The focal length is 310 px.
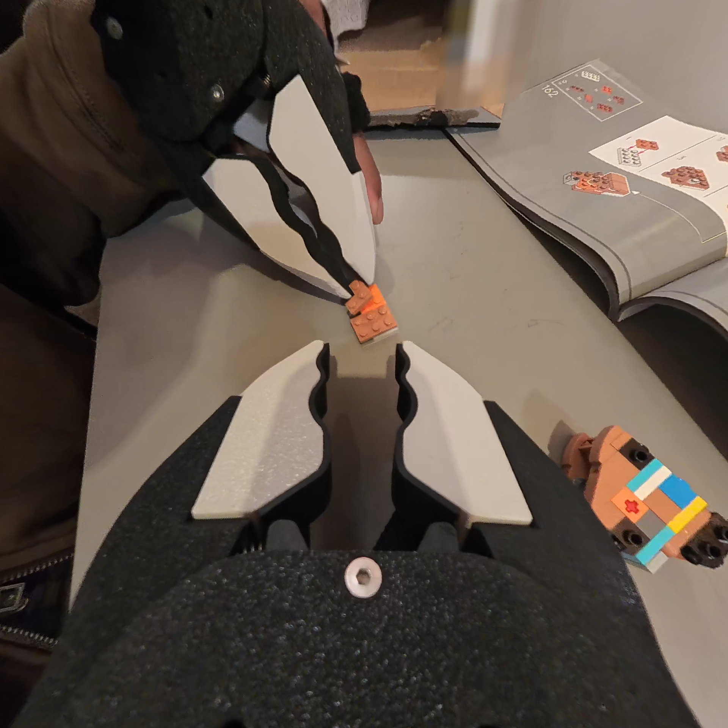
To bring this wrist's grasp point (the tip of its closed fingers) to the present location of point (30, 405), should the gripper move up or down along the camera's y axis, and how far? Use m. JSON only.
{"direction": "down", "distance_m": 0.034}

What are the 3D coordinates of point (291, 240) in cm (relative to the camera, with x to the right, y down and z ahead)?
(-3.8, -6.4, 15.9)

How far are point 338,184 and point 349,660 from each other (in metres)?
0.160

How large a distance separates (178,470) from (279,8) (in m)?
0.163

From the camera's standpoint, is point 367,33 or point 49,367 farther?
point 367,33

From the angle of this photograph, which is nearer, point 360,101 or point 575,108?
point 360,101

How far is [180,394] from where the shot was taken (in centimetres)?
19.0

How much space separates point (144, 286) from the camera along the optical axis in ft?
0.739

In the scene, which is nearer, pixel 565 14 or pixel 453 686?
pixel 453 686

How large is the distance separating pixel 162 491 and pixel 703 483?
8.26 inches

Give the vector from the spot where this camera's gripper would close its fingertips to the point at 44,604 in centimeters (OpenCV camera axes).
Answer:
(-15.9, 12.8, 0.8)

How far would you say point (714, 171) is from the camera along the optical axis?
0.169 m

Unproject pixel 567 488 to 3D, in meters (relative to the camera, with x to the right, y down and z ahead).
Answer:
(0.046, 0.028, 0.069)

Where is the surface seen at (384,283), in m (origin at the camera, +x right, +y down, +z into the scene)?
(0.013, -0.052, 0.198)

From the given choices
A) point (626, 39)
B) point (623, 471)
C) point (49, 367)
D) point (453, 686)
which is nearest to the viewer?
point (453, 686)

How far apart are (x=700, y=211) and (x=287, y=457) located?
0.767 feet

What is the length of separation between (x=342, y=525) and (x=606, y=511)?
0.110 metres

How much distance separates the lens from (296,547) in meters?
0.057

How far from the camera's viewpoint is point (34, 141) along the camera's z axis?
0.573 ft

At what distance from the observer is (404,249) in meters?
0.204

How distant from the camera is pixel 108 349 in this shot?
21.0 centimetres

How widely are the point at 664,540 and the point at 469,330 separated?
0.382 ft

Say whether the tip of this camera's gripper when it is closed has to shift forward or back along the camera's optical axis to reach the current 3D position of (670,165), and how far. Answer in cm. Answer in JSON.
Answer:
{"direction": "forward", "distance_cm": 3.5}

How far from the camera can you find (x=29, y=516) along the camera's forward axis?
16.4cm

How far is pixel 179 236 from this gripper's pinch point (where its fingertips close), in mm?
194

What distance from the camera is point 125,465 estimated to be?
17.9 cm

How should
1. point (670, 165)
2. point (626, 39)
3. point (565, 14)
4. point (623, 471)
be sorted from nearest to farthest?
point (623, 471), point (670, 165), point (626, 39), point (565, 14)
